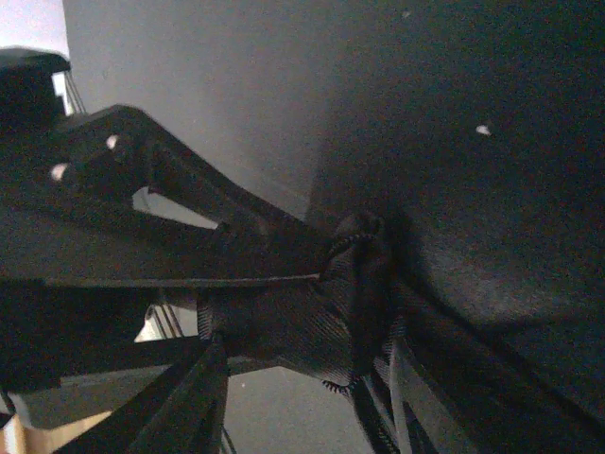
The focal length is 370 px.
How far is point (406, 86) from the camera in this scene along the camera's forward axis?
85mm

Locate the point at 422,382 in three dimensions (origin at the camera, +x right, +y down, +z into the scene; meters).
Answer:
(0.023, 0.029, 0.069)

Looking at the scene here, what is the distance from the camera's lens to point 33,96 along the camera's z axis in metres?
0.100

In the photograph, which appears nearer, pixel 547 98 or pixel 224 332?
pixel 547 98

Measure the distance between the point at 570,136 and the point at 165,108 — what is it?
218 millimetres

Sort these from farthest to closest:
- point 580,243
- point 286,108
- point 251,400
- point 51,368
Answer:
1. point 251,400
2. point 286,108
3. point 51,368
4. point 580,243

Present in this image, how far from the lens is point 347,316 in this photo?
8.7 cm

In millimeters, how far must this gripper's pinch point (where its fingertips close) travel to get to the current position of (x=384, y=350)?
21

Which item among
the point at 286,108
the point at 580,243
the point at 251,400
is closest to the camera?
the point at 580,243

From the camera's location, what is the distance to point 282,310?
9.0 centimetres

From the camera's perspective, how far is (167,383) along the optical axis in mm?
67

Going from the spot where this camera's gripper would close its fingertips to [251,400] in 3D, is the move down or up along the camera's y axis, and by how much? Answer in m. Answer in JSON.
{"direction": "down", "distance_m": 0.059}

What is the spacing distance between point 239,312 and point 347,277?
29 mm

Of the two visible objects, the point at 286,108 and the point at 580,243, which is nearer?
the point at 580,243

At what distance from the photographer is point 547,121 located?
63mm

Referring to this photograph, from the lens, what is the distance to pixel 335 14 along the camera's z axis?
0.099 m

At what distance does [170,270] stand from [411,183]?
5.9 centimetres

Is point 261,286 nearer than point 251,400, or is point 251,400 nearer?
point 261,286

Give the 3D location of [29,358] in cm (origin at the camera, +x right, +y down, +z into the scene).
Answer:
(-6.5, 3.2, 8.9)

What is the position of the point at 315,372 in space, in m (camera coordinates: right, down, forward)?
(0.004, 0.035, 0.090)

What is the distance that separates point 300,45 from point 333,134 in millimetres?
31

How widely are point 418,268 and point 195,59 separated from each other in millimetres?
151

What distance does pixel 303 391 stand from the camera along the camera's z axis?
0.150m

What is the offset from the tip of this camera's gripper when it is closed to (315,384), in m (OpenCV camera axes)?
(0.004, 0.026, 0.045)

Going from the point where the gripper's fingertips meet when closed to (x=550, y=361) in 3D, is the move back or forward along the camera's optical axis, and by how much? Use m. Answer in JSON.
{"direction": "back", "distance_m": 0.026}

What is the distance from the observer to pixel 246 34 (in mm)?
137

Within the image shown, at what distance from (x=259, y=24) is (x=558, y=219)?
0.112m
